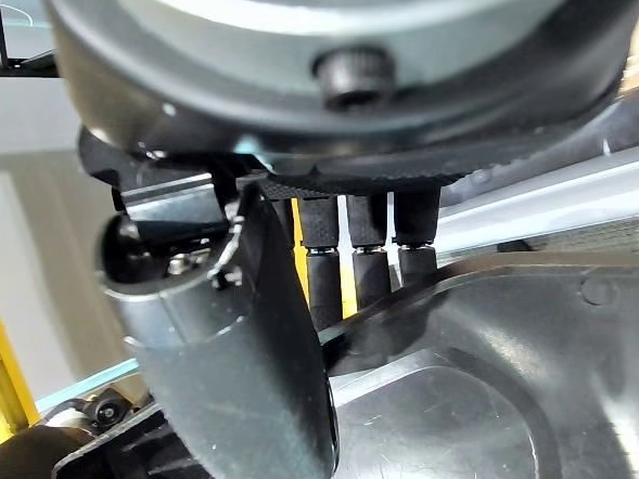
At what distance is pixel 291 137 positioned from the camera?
0.061m

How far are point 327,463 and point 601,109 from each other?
0.106m

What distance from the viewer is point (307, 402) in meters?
0.082

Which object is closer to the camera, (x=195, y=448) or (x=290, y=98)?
(x=290, y=98)

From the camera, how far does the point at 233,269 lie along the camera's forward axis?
6.2 centimetres

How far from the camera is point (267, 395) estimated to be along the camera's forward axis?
0.074 m

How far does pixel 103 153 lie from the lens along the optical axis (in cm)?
6.6

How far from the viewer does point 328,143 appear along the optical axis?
0.063 metres

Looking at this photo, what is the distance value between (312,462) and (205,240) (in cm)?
6.6

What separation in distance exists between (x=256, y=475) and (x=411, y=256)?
0.288ft

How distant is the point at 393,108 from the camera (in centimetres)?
5.8

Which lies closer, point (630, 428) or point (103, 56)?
point (103, 56)

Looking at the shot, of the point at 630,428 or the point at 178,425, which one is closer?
the point at 178,425

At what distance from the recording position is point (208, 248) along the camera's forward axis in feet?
0.206

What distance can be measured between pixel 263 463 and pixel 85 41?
9.5 cm

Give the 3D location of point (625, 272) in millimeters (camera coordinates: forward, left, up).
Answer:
(105, -97, -11)

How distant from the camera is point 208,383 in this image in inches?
2.71

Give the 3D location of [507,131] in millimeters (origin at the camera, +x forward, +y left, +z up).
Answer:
(63, -36, 20)

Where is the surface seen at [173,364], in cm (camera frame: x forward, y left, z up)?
(6.6, 3.0, -2.5)

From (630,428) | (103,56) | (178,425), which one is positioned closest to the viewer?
(103,56)

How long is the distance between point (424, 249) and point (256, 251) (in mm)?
83

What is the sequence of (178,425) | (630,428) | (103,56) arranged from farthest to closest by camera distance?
(630,428) → (178,425) → (103,56)
